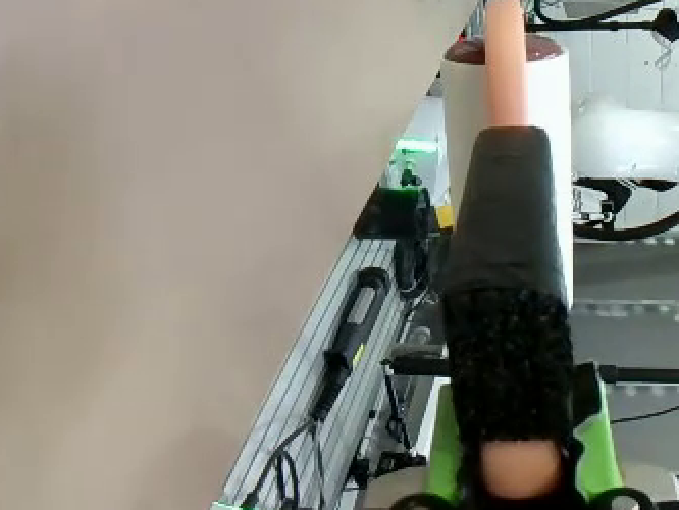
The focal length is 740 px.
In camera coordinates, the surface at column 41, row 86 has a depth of 11.2 in.
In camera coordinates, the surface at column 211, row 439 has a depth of 16.8 in.
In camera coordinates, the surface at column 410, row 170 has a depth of 45.8 in.
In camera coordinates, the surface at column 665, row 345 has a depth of 140.1 in.
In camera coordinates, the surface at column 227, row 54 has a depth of 16.7 in.
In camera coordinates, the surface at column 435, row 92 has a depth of 44.9 in.
